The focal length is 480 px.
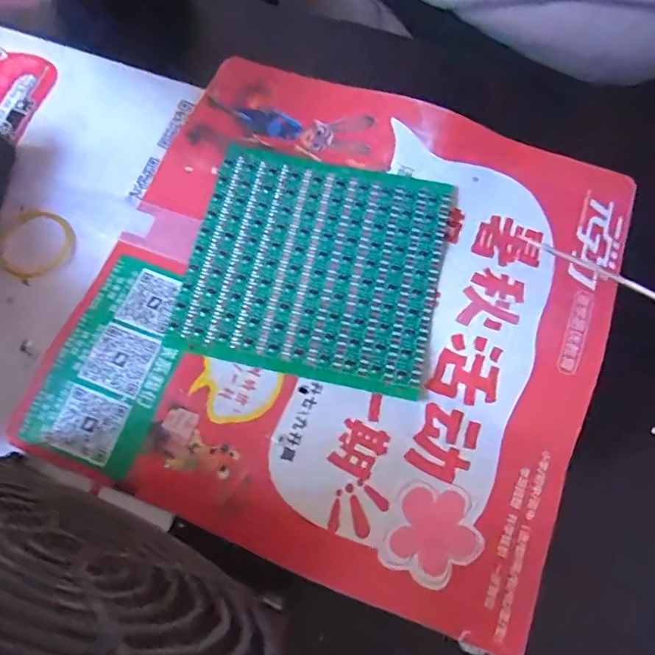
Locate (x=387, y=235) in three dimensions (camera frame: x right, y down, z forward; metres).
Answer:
(0.025, -0.038, 0.201)

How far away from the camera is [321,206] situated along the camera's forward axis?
20.6 centimetres

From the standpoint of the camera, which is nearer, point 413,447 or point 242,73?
point 413,447

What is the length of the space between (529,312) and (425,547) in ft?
0.32

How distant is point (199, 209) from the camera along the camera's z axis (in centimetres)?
20.7

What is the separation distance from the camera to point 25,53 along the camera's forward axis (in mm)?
239

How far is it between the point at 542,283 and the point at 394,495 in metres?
0.10

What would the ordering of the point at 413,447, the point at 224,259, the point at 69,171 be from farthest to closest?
the point at 69,171 → the point at 224,259 → the point at 413,447

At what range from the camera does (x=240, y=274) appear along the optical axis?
0.648ft

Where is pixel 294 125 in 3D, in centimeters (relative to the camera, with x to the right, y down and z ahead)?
(-1.5, -9.3, 22.4)

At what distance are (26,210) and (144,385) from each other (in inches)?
3.96

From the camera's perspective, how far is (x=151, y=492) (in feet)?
0.58

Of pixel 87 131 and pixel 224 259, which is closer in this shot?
pixel 224 259

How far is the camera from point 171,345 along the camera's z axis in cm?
18.8

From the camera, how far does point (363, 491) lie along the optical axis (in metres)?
0.17

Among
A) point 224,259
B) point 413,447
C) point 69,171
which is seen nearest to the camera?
point 413,447

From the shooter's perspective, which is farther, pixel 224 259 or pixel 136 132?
pixel 136 132

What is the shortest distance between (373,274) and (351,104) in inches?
3.31

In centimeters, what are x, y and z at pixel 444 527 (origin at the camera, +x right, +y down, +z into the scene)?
(4.2, 7.1, 17.3)

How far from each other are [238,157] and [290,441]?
4.93 inches

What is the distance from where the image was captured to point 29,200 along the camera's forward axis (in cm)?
21.4

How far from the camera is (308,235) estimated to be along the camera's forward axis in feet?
0.66

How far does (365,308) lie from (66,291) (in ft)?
0.41
